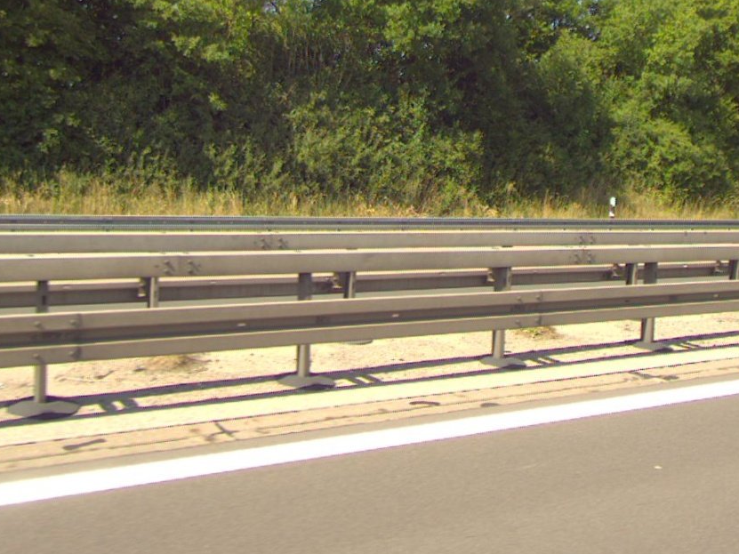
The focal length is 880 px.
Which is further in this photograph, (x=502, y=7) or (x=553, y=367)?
(x=502, y=7)

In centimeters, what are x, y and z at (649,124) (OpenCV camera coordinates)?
(1147, -604, 3617)

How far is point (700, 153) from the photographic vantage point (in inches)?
1447

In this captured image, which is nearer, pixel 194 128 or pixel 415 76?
pixel 194 128

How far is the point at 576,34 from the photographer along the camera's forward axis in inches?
1443

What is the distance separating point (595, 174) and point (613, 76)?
16.1ft

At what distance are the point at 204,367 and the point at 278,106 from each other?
2136 cm

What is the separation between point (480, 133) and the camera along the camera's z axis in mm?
32095

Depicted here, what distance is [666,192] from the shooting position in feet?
120

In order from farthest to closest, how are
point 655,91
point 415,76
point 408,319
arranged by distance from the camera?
point 655,91
point 415,76
point 408,319

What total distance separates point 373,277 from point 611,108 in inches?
1149

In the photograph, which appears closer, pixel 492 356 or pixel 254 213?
pixel 492 356

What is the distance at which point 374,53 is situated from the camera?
33750 millimetres

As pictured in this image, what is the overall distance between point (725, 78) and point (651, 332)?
118ft

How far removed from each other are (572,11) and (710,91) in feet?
23.4

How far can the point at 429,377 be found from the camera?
712cm

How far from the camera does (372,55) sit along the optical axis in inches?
1229

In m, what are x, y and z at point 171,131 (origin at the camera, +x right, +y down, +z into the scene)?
(-5.80, -4.09, 25.00)

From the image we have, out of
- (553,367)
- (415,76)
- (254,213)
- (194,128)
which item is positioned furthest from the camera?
(415,76)

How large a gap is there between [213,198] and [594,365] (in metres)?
18.5

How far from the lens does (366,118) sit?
28.9m

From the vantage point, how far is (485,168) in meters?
31.5

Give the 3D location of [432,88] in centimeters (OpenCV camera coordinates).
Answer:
(219, -638, 3047)
